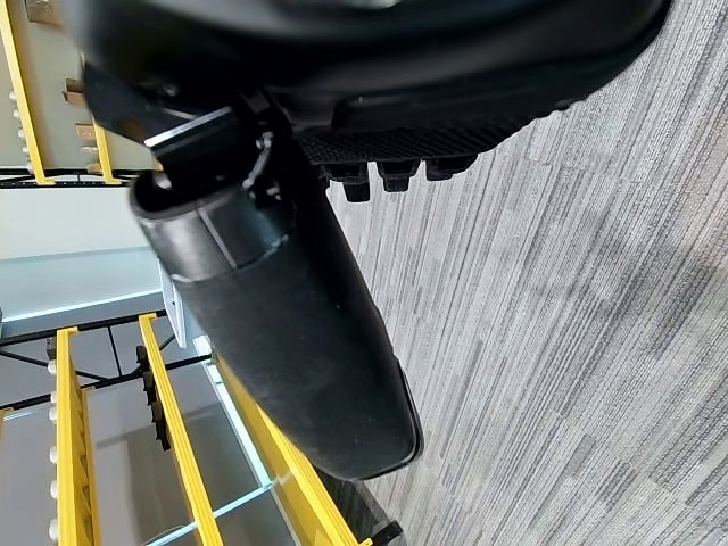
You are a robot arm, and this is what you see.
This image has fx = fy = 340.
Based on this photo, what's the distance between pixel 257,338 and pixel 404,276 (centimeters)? Approx. 98.6 cm
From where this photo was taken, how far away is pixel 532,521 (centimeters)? Approx. 78.9 cm
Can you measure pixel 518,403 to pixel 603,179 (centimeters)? Approx. 49.2 cm
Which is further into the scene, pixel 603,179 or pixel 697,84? Pixel 603,179
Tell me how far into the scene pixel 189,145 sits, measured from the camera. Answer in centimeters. Approx. 5.4 cm
